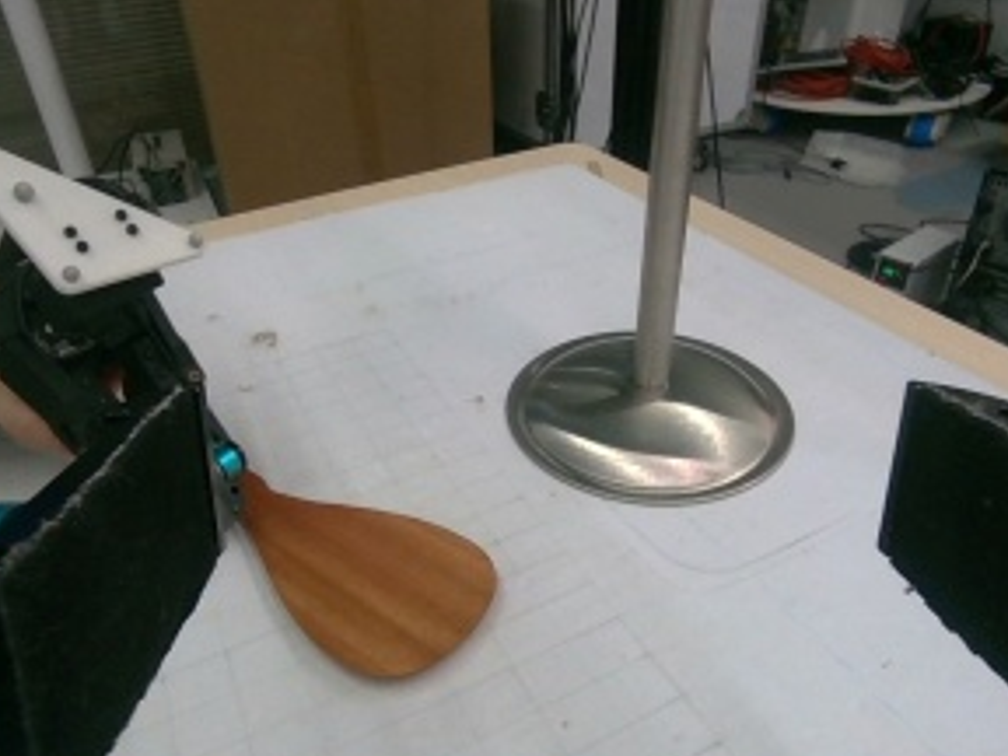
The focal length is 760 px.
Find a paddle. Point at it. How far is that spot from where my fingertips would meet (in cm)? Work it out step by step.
Where the fingertips would meet: at (528, 431), depth ~ 11.2 cm
Paddle: at (383, 582), depth ~ 30.2 cm
Ahead = object depth - fingertip depth = 30.2 - 11.2 = 19.0 cm
Right of the fingertips ~ -4.3 cm
Down from the fingertips ~ 7.1 cm
Distance = sqrt(ahead**2 + right**2 + down**2) = sqrt(19.0**2 + (-4.3)**2 + 7.1**2) = 20.7 cm
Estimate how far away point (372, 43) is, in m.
1.915
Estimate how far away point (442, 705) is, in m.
0.269
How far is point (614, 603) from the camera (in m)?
0.301
